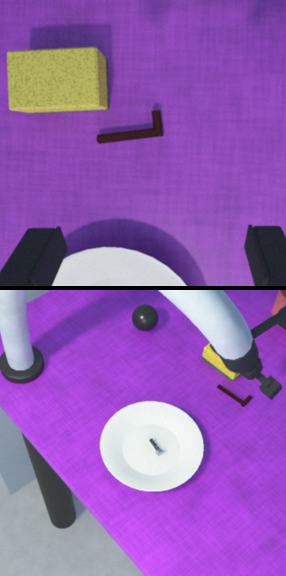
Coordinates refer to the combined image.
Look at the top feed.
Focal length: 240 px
The horizontal offset in the image from the tool tip to the hex key is 3.3 centimetres left.
The horizontal offset in the image from the tool tip to the sponge is 10.2 centimetres left.
Along the gripper's pointing direction, the sponge lies ahead of the fingertips by 15.4 centimetres.
The approach-axis offset between the TCP and the hex key is 15.0 centimetres.
